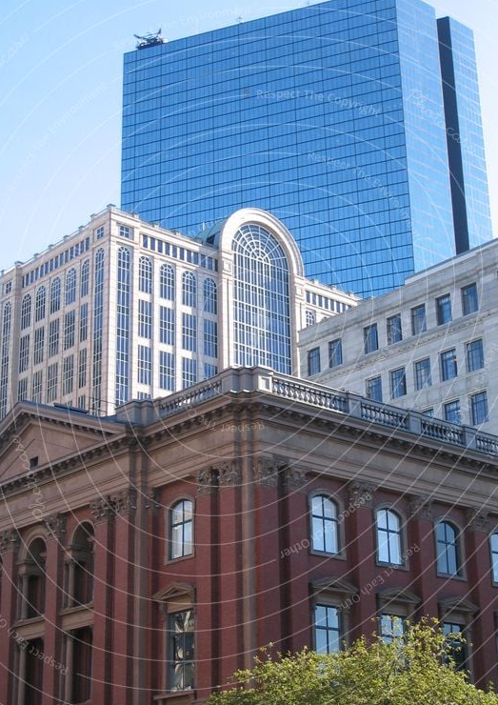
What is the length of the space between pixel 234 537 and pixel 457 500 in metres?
13.4

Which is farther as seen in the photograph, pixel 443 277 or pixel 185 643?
pixel 443 277

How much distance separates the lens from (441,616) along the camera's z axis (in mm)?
54210

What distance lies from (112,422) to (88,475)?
11.6 ft

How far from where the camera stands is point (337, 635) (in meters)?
50.1

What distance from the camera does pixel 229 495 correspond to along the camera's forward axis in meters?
49.4

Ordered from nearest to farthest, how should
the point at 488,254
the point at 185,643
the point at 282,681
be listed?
the point at 282,681 < the point at 185,643 < the point at 488,254

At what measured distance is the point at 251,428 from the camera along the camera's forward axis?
4980 centimetres

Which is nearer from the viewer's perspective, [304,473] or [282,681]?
[282,681]

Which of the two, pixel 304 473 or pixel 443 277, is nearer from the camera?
pixel 304 473

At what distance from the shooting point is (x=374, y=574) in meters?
52.1

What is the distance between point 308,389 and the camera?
171ft

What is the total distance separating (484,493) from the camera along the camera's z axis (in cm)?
5855

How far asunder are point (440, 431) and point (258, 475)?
40.7ft

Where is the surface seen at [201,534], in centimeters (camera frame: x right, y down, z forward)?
(-194, 745, 5005)

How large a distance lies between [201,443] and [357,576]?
8.60 metres

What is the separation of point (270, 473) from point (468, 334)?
30701 mm

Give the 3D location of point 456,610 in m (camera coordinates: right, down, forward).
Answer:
(9.35, 11.60, 55.08)

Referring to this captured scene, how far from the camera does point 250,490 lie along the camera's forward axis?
4908cm

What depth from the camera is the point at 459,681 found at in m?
41.5

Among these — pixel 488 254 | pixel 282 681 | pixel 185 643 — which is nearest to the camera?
pixel 282 681

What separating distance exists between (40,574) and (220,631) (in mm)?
13942

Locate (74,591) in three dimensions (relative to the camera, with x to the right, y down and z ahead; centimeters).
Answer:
(-794, 1087, 5587)
